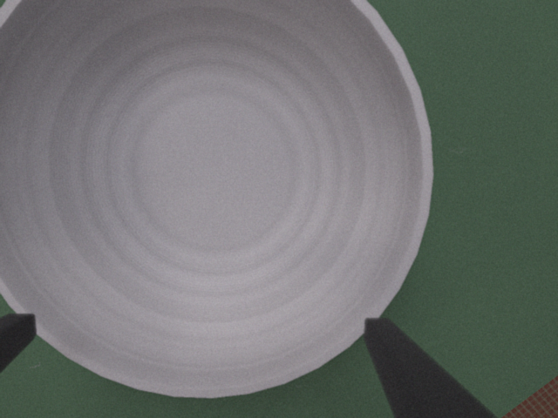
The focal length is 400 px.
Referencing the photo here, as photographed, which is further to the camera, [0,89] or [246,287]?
[246,287]

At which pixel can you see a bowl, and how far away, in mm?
(207, 184), 166 mm

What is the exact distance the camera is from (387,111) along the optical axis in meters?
0.135

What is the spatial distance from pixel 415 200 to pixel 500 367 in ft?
0.362

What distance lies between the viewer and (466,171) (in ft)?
0.553

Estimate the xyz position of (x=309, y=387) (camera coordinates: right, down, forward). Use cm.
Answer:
(1.4, 8.3, 18.8)

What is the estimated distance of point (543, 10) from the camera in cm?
15.7

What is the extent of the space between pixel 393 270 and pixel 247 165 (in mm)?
70

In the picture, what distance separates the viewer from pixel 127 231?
16.7 cm

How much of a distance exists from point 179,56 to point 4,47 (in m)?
0.055

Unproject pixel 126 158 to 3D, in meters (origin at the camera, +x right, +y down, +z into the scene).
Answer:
(-0.061, -0.021, 0.163)

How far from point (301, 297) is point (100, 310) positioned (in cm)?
7.7

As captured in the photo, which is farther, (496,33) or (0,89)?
(496,33)

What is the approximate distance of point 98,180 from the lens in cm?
16.2

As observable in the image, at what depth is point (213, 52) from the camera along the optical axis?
152 mm

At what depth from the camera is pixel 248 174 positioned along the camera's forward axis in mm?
165

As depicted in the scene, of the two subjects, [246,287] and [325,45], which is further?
[246,287]

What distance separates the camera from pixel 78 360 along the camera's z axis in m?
0.138
